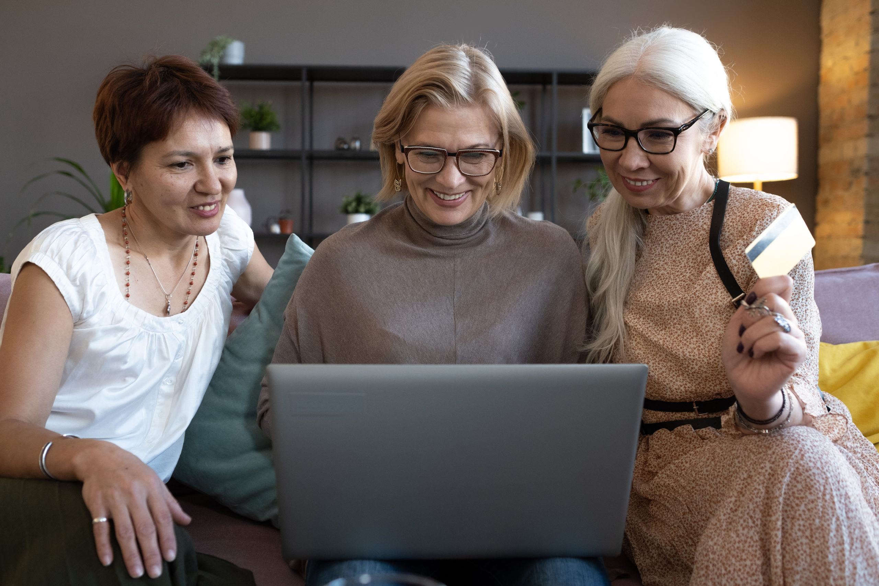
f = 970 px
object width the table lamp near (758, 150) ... 0.25 meters
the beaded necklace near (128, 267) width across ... 0.13 meters
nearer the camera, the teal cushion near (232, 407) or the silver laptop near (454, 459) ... the silver laptop
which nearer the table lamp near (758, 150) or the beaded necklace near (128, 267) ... the beaded necklace
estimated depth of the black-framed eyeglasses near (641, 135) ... 1.16 meters
